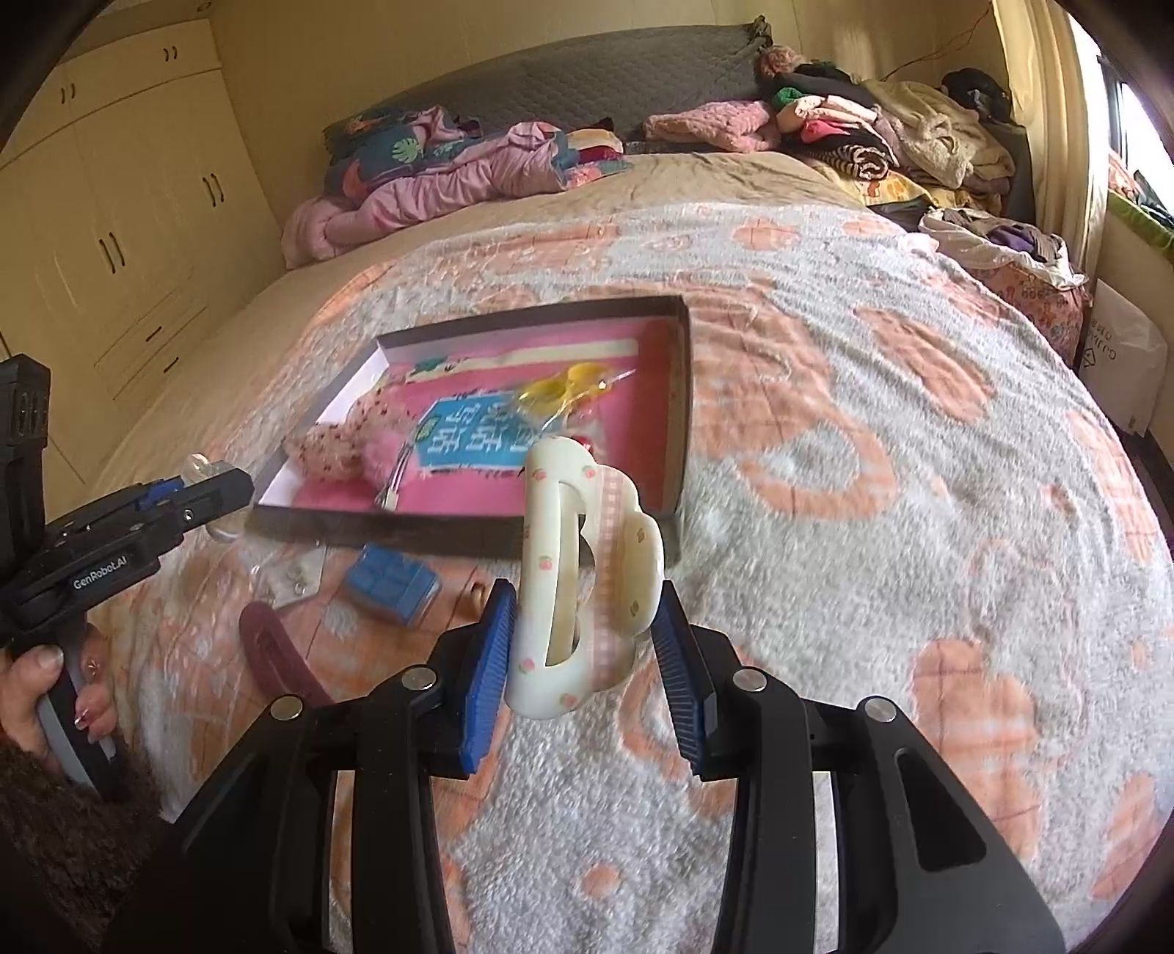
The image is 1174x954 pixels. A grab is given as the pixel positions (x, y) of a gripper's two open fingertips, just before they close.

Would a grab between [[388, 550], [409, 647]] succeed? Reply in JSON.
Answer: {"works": false, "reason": "blocked"}

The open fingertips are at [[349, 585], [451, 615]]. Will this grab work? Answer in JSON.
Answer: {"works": true}

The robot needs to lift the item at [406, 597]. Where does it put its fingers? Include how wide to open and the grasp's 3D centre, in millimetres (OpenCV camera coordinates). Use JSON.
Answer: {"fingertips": [[341, 587], [456, 625]], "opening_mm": 85, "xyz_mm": [-100, 64, 215]}

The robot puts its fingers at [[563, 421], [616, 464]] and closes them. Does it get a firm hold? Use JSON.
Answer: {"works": false, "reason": "finger_hits_object"}

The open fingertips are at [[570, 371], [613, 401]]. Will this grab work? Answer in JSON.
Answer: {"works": true}

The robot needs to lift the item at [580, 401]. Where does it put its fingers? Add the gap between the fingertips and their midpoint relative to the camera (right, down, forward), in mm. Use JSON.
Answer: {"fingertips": [[511, 424], [616, 366]], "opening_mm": 90, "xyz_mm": [-12, -62, 314]}

